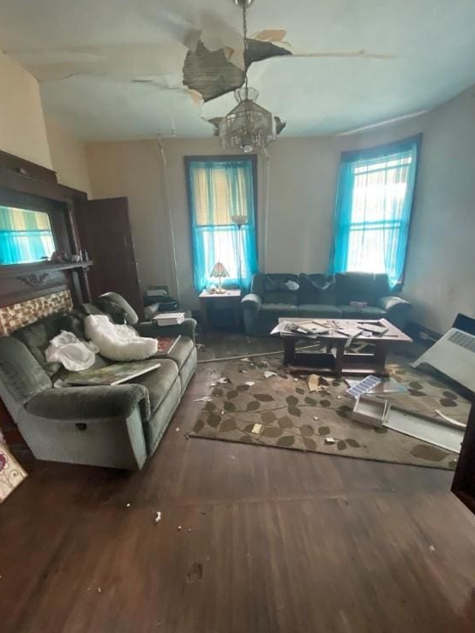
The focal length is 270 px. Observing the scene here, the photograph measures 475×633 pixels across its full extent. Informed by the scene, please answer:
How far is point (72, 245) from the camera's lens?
9.41ft

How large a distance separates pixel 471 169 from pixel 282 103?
2109mm

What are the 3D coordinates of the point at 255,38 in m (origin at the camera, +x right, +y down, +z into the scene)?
(0.13, -2.04, 1.97)

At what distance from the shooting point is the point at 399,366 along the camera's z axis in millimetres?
2910

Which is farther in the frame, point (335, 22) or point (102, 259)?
point (102, 259)

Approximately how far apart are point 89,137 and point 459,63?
14.0 ft

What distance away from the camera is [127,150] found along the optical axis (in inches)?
157

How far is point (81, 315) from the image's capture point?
238cm

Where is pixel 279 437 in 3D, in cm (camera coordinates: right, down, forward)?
(30, 87, 191)

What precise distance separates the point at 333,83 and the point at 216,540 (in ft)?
12.1

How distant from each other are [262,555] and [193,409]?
121 cm

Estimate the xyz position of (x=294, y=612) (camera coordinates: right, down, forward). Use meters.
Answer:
(0.22, 1.14, 1.02)

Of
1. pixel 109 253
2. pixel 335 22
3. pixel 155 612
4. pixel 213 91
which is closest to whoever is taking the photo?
pixel 155 612

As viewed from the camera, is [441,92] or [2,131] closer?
[2,131]

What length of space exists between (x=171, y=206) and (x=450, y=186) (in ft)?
11.9

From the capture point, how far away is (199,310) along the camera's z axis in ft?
14.7

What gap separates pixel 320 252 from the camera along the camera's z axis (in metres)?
4.38

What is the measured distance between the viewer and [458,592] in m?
1.06

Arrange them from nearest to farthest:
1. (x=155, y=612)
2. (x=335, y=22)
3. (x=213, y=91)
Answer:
(x=155, y=612) < (x=335, y=22) < (x=213, y=91)

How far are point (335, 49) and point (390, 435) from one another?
2964 millimetres

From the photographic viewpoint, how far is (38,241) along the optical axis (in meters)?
2.43

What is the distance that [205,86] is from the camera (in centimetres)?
245

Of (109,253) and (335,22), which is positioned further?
(109,253)
